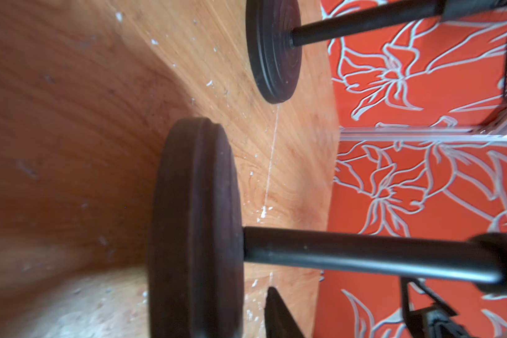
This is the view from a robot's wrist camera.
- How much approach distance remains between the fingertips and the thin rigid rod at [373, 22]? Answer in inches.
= 5.8
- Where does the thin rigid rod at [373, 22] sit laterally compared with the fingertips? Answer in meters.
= right: 0.121
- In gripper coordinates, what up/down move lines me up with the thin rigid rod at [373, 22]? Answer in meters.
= up: 0.119
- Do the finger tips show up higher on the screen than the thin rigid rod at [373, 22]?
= no
